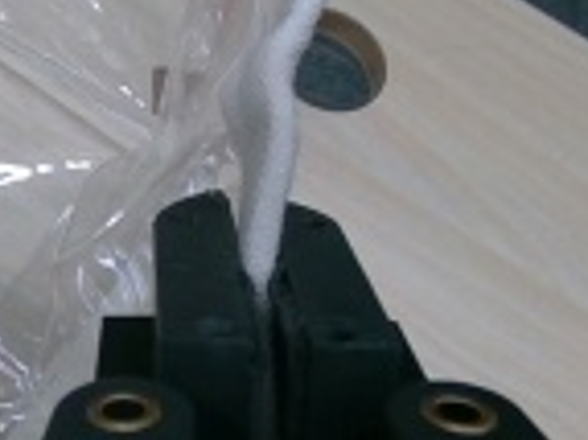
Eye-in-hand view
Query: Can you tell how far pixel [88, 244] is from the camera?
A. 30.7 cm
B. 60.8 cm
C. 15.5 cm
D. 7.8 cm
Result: A
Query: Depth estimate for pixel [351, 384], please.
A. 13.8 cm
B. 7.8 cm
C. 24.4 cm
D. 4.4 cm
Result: B
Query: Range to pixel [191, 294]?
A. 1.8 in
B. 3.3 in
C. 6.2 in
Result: B
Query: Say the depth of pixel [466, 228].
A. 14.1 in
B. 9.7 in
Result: A
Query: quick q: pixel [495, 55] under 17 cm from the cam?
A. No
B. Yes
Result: A
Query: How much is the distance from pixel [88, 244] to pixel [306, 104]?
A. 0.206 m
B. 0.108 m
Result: B
